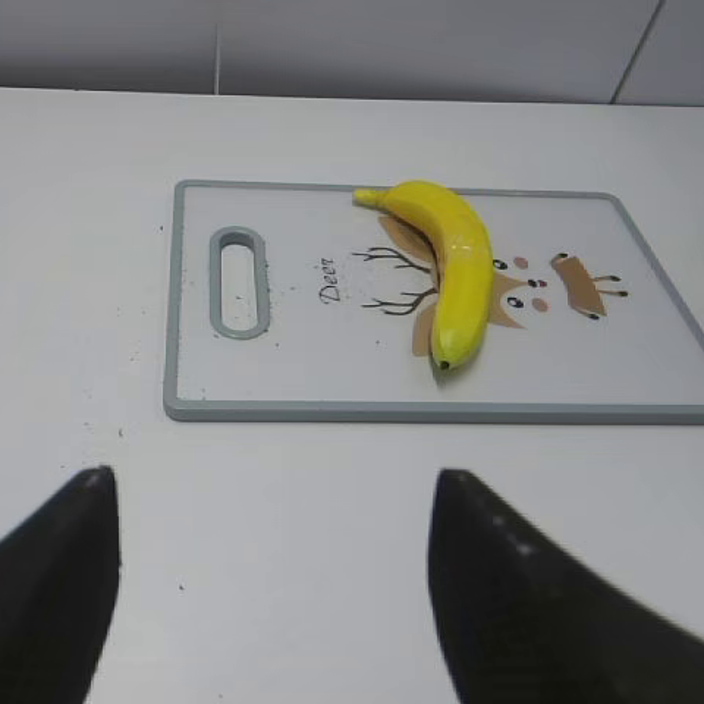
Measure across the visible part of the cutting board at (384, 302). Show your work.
Physical span: about 35.9 cm
Opposite edges: (170, 300), (685, 305)
Span in pixels = sqrt((685 - 170)^2 + (305 - 300)^2) = 515 px
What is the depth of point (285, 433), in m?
0.418
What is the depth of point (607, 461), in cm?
42.4
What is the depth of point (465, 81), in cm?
68.3
